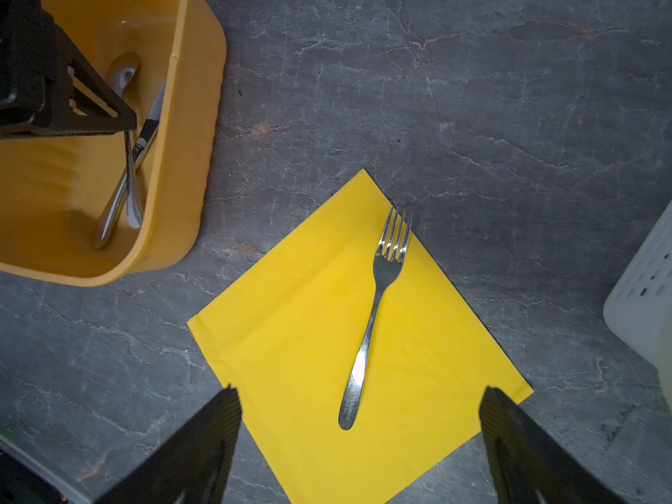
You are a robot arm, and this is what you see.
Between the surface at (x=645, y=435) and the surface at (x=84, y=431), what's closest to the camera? The surface at (x=645, y=435)
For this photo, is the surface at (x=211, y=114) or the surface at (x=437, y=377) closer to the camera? The surface at (x=437, y=377)
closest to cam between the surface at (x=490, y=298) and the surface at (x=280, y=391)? The surface at (x=490, y=298)
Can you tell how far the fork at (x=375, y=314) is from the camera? ~0.222 m
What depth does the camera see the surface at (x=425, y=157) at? ~0.221 m
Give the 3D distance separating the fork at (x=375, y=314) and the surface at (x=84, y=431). ~0.288 m
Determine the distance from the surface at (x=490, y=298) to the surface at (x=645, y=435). ~0.130 m
